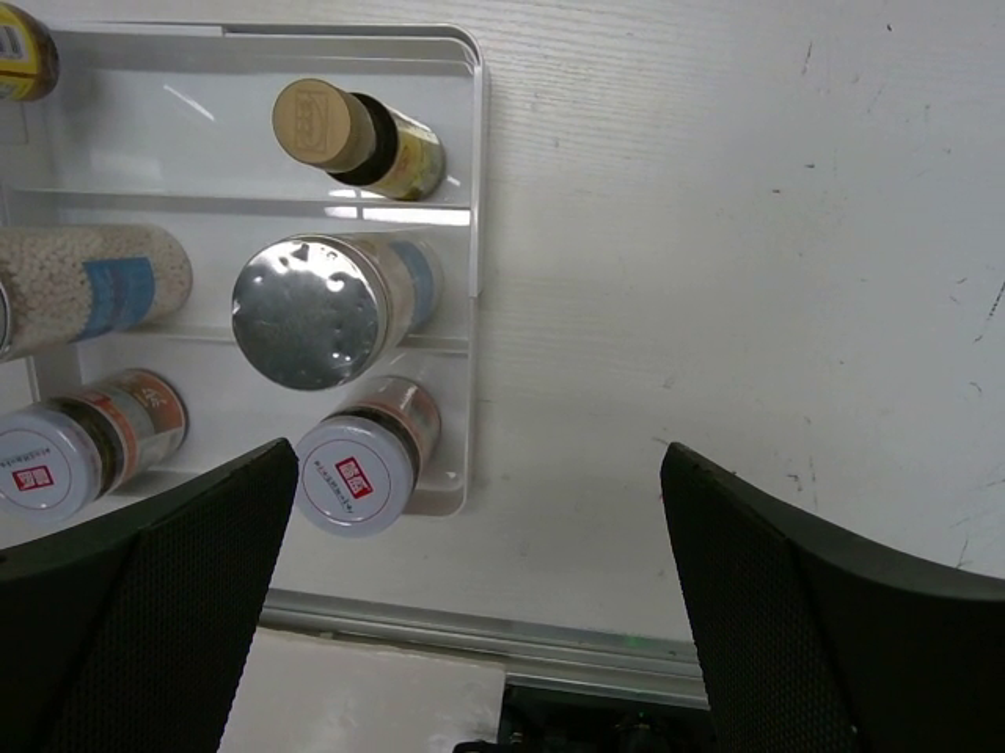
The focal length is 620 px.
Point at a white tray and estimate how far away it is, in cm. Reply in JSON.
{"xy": [151, 132], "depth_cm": 35.7}
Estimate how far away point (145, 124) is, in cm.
35.6
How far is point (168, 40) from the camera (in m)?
0.316
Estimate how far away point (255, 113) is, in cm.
35.0
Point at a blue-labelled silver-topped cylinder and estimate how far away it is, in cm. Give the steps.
Location: (322, 301)
Edges: (336, 235), (339, 382)
Size in pixels = √((339 - 336)² + (382 - 235)²) = 147 px
Physical size ≈ 5.5 cm
Distance from the camera = focal length · physical size / size in pixels = 620 · 5.5 / 147 = 23.2 cm
